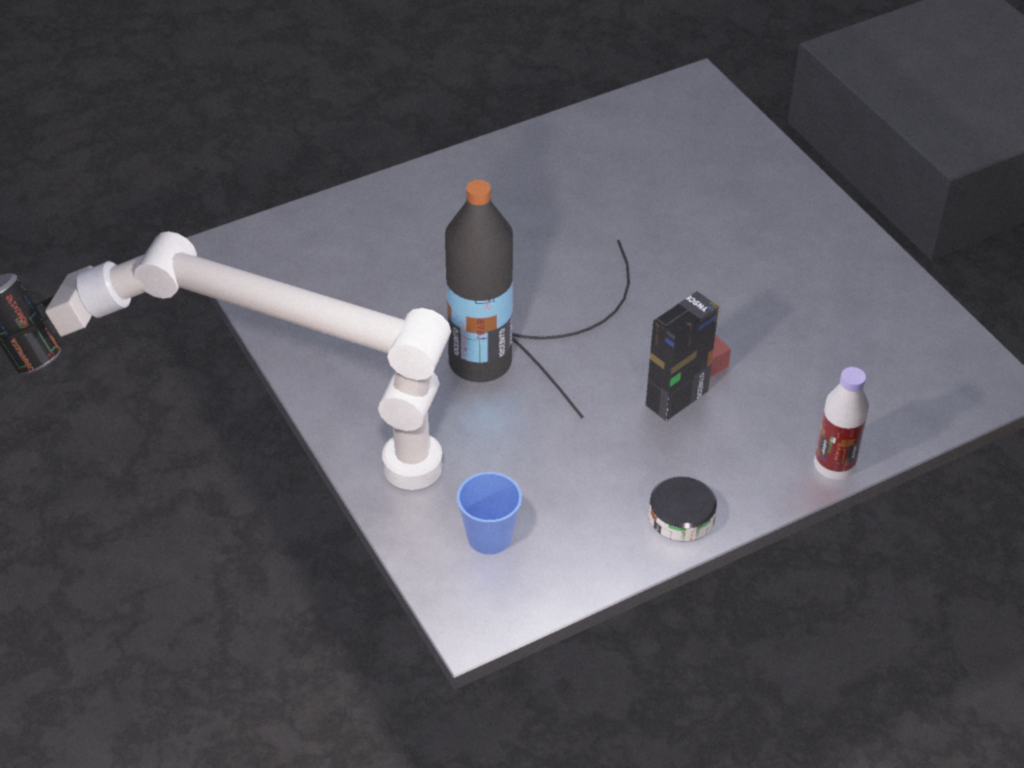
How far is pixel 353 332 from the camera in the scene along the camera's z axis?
2157mm

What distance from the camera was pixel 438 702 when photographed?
286.5 cm

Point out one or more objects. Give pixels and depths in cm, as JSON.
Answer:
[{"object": "bottle", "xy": [842, 426], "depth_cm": 224.0}]

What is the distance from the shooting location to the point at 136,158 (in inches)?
149.04

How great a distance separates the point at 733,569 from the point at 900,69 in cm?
121.6

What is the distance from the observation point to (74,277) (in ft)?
7.688

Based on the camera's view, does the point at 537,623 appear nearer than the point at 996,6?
Yes

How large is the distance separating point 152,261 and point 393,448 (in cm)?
38.9

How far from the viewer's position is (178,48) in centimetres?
405.1

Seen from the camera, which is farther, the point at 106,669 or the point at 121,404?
the point at 121,404

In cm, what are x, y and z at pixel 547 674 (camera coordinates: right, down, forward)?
(5.8, 47.5, 290.3)

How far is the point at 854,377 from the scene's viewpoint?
7.243ft

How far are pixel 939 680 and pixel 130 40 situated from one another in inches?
91.97

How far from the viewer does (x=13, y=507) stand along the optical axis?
10.281 feet

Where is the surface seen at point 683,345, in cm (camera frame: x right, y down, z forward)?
(22.1, -5.0, 229.1)

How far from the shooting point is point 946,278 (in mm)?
3549

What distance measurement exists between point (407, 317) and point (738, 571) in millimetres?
1112
